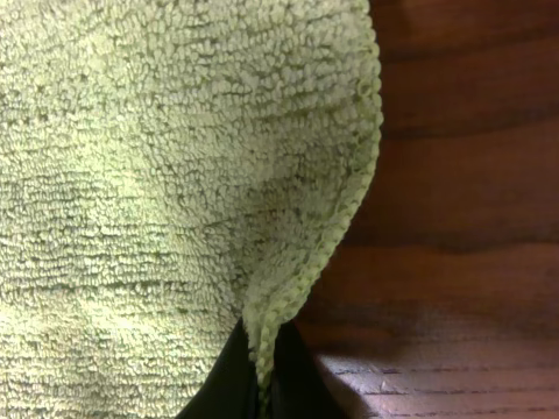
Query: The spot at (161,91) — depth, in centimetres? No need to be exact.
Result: I'd estimate 9 centimetres.
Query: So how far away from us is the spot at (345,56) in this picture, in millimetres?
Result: Around 82 millimetres.
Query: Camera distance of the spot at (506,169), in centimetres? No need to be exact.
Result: 8 centimetres.
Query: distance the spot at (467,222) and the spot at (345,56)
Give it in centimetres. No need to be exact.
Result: Estimated: 5 centimetres.
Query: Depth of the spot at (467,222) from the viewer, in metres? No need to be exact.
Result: Somewhere near 0.08 metres.
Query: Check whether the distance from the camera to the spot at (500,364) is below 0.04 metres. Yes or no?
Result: No
